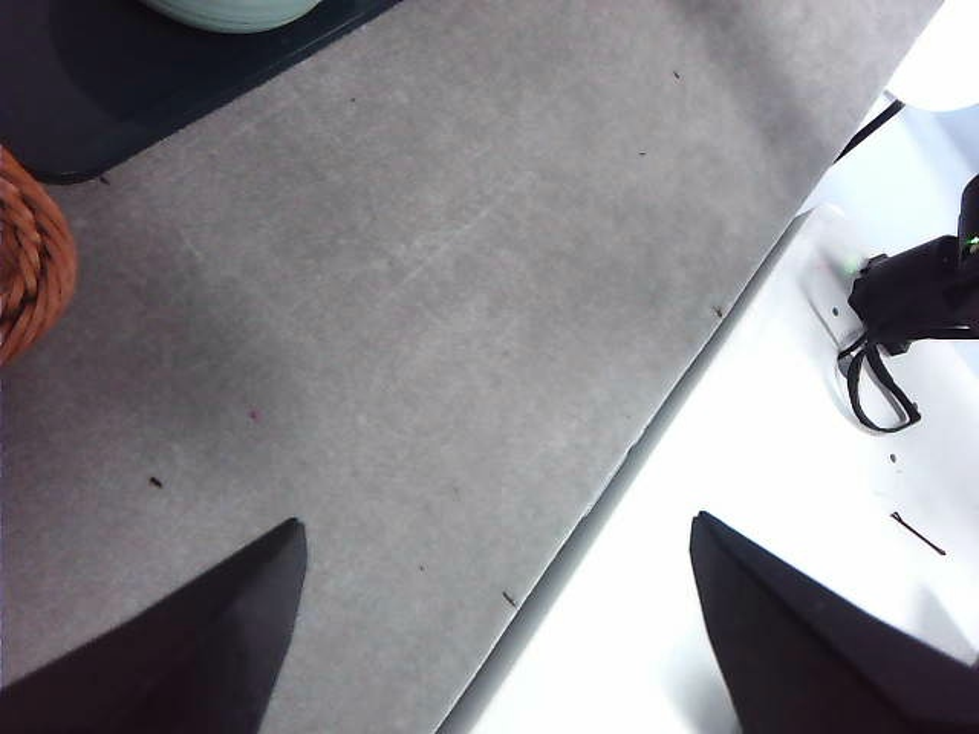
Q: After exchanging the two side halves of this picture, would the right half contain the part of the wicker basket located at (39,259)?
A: yes
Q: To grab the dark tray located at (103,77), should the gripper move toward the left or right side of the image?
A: left
